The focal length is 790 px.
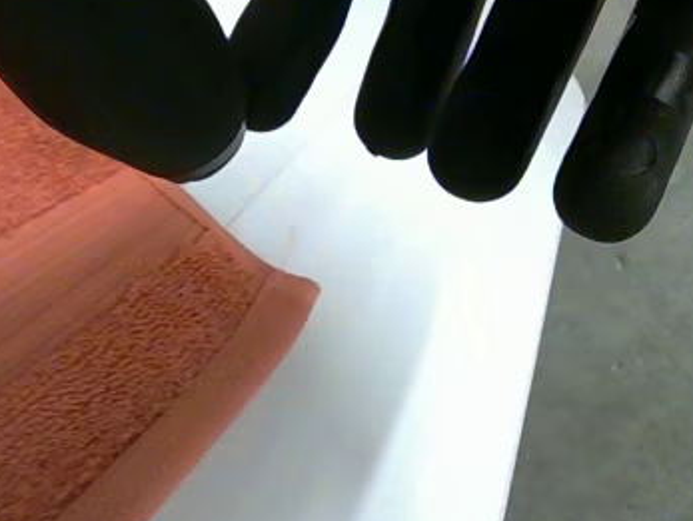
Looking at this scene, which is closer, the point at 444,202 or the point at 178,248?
the point at 178,248

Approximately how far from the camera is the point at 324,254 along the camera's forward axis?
27.3 cm

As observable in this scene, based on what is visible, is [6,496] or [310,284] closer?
[6,496]

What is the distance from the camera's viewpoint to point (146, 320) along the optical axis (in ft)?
0.676

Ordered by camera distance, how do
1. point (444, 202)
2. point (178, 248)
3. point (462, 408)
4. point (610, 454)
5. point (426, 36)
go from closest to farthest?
point (426, 36) → point (178, 248) → point (462, 408) → point (444, 202) → point (610, 454)

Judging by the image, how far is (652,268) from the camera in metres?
0.687

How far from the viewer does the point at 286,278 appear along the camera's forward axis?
24.4 centimetres

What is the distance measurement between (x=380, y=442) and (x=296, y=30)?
0.139 meters

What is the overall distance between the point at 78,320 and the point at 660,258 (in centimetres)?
59.0

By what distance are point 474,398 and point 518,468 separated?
0.627 metres

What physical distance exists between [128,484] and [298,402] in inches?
2.37

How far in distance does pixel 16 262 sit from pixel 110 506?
62 mm

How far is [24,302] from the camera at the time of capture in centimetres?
18.8

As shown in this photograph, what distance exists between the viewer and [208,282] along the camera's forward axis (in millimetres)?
225

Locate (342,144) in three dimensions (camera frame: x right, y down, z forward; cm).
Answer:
(-0.1, -4.8, 32.1)

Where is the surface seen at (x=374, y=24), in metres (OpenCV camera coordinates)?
(0.015, -0.125, 0.412)

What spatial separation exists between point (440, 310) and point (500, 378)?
34mm

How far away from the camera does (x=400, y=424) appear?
24.9 cm

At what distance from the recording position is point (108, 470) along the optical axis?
179 millimetres

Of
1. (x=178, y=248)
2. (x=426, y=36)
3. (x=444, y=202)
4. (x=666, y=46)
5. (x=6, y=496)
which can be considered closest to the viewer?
(x=666, y=46)

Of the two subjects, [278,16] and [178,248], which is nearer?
[278,16]

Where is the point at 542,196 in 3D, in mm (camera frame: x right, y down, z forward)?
(105, -34, 418)

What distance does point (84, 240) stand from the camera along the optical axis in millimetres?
207
